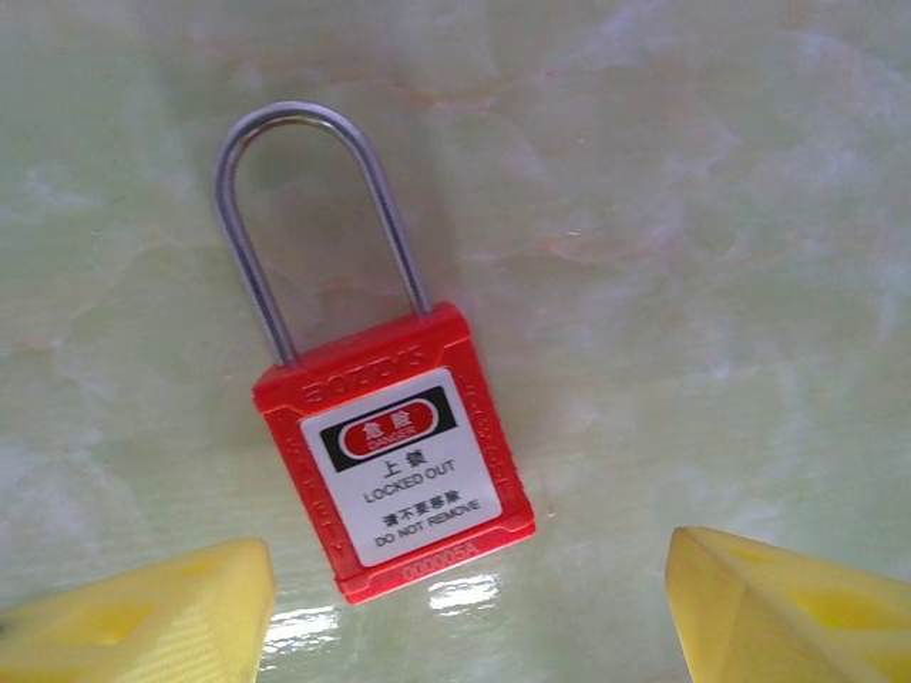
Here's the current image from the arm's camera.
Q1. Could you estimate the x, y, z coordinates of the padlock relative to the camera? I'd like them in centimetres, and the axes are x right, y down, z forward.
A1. [-1.4, 1.3, 9.6]

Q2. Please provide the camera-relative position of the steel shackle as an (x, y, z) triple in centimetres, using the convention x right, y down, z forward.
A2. [-3.5, -4.1, 10.0]

